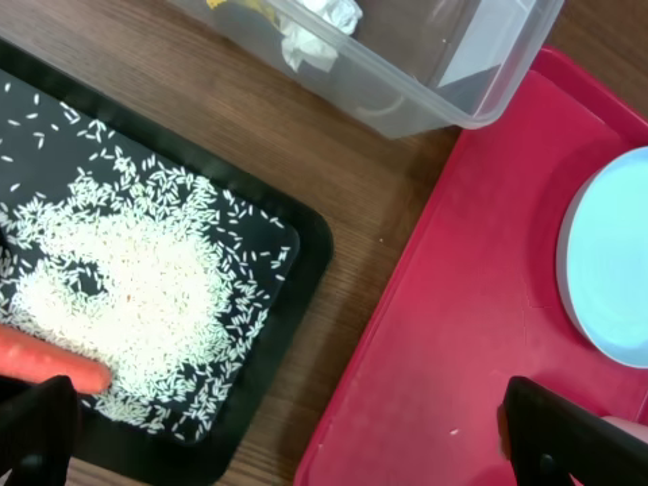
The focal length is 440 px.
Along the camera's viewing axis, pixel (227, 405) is 292 mm out.
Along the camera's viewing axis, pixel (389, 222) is 331 mm out.
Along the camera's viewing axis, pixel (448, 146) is 344 mm out.
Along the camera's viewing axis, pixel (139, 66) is 272 mm out.
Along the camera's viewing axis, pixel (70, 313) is 261 mm out.
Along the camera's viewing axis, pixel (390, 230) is 332 mm out.
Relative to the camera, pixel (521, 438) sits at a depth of 90 mm.
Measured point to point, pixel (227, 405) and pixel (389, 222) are 174 mm apart.
